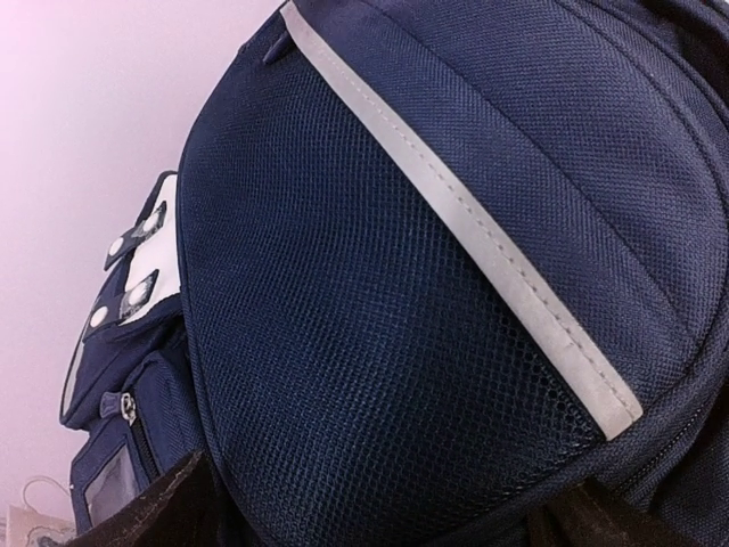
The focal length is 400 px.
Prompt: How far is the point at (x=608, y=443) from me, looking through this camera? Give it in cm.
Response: I'd say 6.1 centimetres.

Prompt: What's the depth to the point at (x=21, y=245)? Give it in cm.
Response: Around 40.7 centimetres.

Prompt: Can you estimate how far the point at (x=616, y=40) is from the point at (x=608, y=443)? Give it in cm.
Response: That's roughly 9.2 centimetres.

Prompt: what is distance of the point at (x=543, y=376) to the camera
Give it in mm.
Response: About 70 millimetres.

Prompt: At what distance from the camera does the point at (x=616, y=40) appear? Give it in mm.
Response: Maybe 74 millimetres.

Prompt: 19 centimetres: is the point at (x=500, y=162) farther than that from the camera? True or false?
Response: False.

